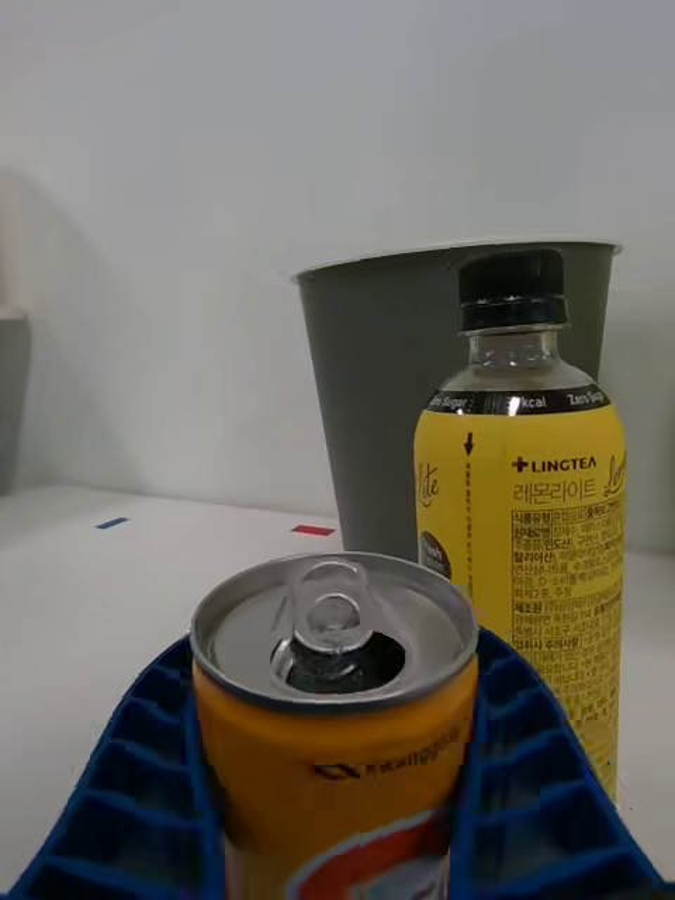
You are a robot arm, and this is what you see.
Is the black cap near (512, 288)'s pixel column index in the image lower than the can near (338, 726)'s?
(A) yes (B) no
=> B
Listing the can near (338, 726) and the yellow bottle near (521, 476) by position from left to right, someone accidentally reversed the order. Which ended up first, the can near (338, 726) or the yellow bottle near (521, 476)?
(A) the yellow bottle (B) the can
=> A
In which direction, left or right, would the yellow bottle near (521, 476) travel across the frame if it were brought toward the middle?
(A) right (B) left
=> B
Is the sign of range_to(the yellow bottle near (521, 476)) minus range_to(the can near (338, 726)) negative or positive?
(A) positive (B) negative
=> A
